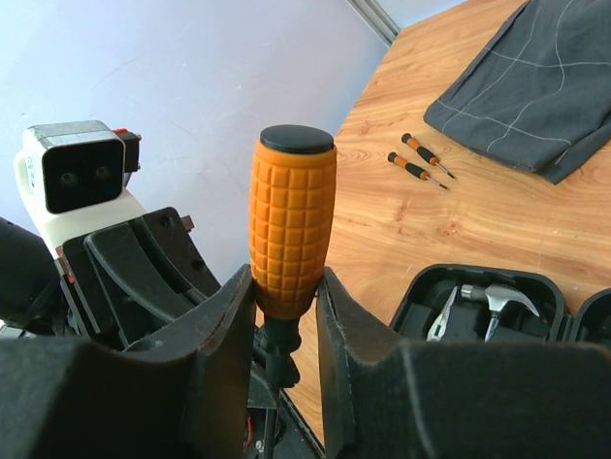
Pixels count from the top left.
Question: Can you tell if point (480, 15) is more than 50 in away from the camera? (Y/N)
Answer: N

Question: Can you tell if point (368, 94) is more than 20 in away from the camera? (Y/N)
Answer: Y

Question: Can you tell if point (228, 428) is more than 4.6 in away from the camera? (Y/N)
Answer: N

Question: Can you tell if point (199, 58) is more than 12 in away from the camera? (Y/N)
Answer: Y

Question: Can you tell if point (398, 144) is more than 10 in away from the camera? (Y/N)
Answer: Y

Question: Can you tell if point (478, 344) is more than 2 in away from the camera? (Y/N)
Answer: N

